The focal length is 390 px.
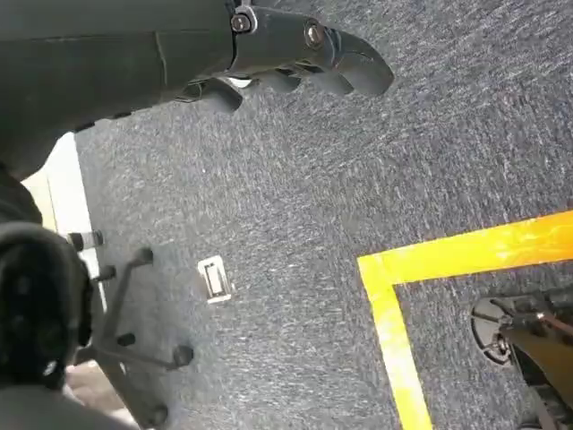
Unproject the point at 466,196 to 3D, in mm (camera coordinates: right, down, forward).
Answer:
(234, -24, 494)

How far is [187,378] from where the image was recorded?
102.5 cm

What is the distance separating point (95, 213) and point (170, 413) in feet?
2.182

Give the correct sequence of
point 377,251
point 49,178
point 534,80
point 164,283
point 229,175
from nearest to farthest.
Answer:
point 534,80, point 377,251, point 229,175, point 164,283, point 49,178

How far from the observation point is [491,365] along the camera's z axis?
0.499 meters

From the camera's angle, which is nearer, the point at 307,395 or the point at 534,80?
the point at 534,80

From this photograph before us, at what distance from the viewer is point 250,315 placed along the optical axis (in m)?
0.822

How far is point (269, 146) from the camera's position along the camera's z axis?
71.3 cm

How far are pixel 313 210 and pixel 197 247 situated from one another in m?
0.369

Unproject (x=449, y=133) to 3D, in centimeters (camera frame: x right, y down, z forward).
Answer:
(21.4, -10.7, 49.7)

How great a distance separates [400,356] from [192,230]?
54.8 cm

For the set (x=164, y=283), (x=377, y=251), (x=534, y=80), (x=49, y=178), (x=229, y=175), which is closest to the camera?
(x=534, y=80)

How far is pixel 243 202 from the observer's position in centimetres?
78.1

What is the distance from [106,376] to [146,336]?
160 mm

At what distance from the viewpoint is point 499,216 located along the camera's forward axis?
18.54 inches

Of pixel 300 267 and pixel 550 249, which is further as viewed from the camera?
pixel 300 267

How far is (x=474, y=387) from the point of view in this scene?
51.8 cm

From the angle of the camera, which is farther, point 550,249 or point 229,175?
point 229,175

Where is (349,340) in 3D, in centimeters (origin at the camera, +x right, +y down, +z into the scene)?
(10.8, 21.5, 65.3)

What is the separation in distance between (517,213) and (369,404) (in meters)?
0.399

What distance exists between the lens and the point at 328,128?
621 mm

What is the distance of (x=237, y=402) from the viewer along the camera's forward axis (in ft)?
2.934

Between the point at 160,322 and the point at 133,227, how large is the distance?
27.9cm
